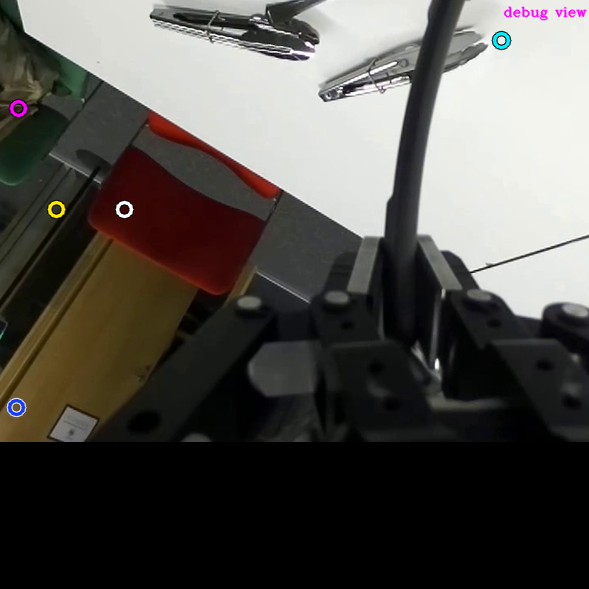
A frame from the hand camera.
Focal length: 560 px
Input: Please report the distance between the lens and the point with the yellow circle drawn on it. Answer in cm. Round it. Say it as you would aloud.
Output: three hundred eighty-five centimetres
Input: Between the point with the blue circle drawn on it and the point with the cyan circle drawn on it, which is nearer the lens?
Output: the point with the cyan circle drawn on it
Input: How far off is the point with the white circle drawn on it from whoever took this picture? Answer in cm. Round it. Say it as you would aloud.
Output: one hundred sixty-two centimetres
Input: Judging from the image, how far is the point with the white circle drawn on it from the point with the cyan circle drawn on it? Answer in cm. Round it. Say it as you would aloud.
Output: one hundred thirty-four centimetres
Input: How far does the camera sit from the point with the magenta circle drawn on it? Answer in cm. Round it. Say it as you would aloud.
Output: one hundred fifty-seven centimetres
